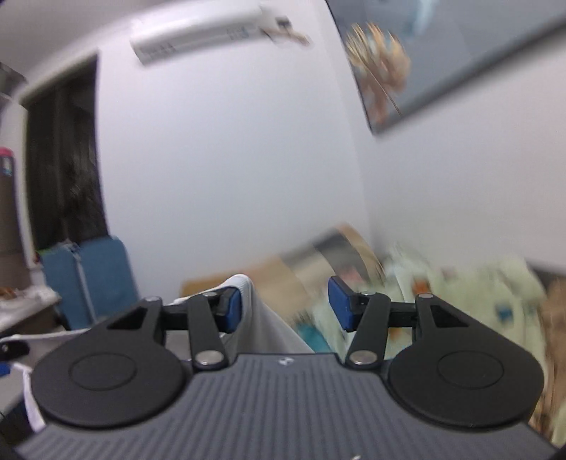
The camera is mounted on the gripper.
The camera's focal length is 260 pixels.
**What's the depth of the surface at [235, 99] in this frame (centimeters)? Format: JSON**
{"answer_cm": 142.2}

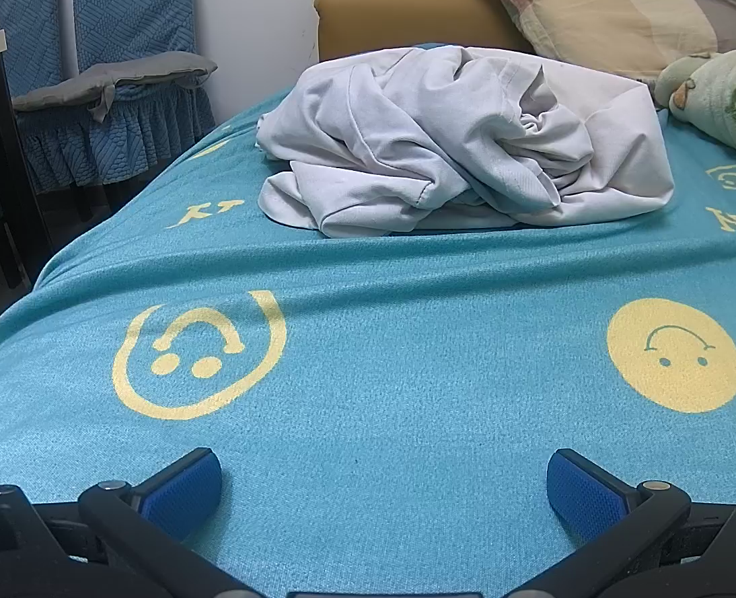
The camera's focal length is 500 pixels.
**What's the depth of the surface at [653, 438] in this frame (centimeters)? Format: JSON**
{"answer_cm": 15.4}

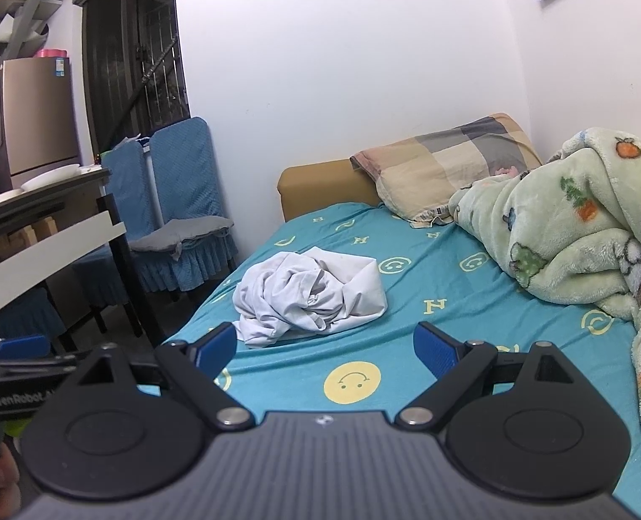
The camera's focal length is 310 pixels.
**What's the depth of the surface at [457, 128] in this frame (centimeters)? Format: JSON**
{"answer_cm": 102.7}

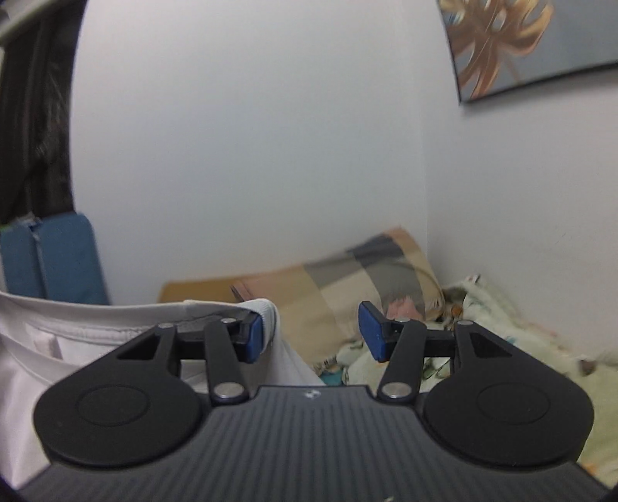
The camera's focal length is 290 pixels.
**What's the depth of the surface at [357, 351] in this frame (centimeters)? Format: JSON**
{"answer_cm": 70.1}

